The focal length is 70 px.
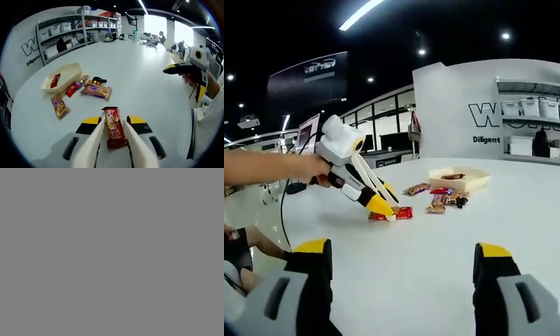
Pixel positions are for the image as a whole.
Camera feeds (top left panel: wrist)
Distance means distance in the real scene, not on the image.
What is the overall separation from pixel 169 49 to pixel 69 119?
532.3cm

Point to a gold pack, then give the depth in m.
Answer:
[59, 105], 0.148 m

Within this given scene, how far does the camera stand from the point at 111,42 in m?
0.94

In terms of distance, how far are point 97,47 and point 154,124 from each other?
33.03 inches

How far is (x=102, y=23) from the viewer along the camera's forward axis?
7.204 ft

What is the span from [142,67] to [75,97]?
11.25 inches

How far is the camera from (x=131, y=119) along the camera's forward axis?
0.309 feet

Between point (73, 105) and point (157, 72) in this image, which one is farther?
point (157, 72)

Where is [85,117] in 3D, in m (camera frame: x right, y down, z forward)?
(-0.062, 0.072, 0.144)

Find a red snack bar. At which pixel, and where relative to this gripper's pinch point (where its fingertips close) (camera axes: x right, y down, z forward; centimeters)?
(114, 127), offset (0.4, 2.3, -1.6)

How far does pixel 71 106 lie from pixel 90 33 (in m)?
3.27

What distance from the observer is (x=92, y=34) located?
8.412ft

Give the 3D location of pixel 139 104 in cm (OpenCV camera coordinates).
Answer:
(6.0, 4.8, 16.2)

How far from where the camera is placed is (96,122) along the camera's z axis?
8.7cm

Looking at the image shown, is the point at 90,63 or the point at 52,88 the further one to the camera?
the point at 90,63

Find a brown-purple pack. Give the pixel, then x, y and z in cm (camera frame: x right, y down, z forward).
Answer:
(96, 91), at (-4.3, 1.7, 18.2)

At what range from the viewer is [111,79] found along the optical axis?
24.5 cm

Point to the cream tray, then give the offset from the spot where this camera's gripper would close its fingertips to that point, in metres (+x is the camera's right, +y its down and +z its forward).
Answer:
(71, 68), offset (-0.202, -0.128, 0.192)

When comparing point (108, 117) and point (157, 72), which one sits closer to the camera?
point (108, 117)

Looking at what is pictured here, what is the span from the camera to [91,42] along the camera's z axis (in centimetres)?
211.4

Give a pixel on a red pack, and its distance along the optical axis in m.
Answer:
(73, 89), 0.201 m

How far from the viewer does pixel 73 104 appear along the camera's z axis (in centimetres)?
16.9
